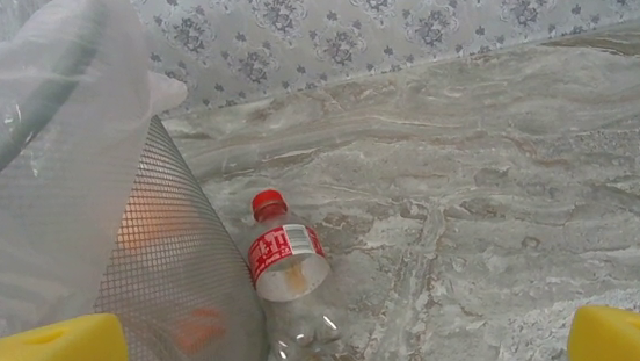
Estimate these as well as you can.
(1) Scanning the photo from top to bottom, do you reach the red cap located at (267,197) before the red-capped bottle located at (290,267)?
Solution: Yes
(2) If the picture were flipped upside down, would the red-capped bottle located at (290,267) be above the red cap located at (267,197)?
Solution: Yes
